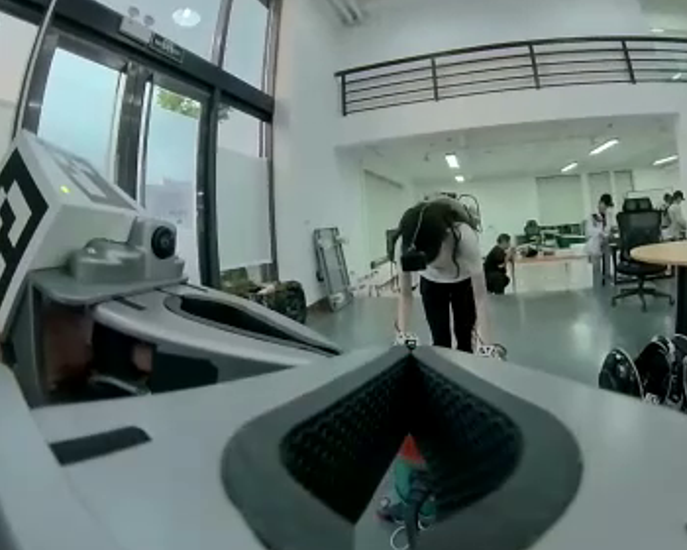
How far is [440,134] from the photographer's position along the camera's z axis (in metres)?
3.87

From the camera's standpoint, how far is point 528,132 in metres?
3.53

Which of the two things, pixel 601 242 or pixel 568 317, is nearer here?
pixel 568 317

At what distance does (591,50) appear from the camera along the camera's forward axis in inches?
99.13

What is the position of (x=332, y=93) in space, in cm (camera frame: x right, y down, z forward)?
(-28.3, -292.7, 431.8)

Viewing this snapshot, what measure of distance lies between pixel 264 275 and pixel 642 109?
5730mm

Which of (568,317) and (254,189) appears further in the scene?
(254,189)

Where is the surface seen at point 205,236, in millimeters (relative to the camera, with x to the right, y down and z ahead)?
(-1381, -337, 2929)

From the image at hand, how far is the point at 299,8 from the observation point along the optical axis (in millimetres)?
3244

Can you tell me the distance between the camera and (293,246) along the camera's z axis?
384.4 centimetres

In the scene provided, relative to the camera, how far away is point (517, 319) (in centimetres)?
290.2

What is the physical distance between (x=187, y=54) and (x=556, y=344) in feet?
13.93

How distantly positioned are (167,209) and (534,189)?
5.79 m

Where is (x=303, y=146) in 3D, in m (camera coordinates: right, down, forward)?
(-0.593, -1.702, 3.806)

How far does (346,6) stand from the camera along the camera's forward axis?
3783 millimetres

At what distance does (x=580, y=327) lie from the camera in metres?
2.28

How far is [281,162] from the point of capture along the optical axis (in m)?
3.68

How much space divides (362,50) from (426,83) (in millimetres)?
1391

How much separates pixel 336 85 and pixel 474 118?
241.4 cm

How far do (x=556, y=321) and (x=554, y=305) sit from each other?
606 mm
